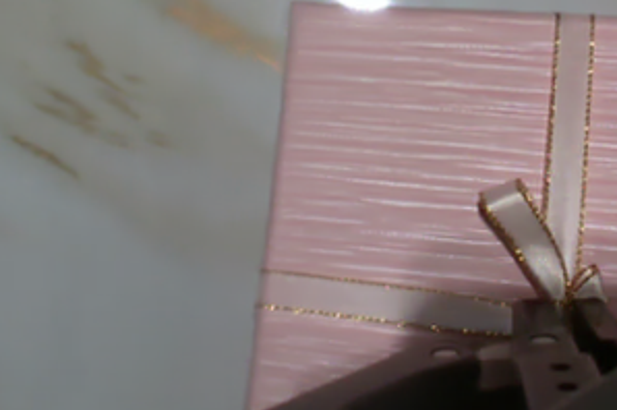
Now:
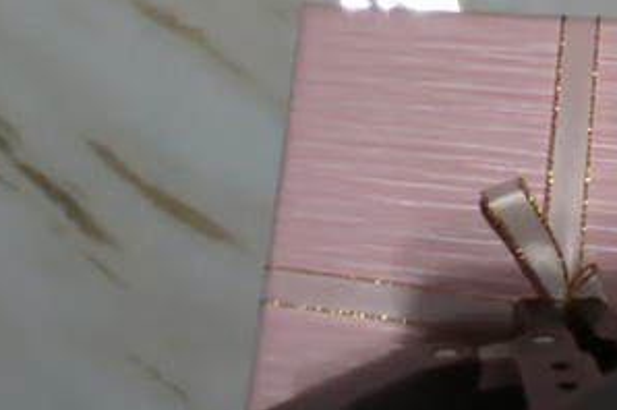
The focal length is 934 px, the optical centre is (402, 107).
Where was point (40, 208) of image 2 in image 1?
out of view
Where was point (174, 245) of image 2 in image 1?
out of view
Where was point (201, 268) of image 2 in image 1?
out of view
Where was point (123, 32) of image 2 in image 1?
out of view
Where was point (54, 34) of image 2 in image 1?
out of view
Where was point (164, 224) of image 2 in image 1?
out of view
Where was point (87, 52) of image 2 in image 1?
out of view
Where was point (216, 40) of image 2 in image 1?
out of view
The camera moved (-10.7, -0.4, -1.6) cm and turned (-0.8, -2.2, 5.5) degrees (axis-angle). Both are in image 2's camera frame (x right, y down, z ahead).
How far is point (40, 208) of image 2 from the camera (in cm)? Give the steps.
Match in image 1: out of view, so can't triangulate
Depth ~ 36.9 cm
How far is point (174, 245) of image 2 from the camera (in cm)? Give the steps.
Match in image 1: out of view, so can't triangulate
Depth ~ 36.6 cm
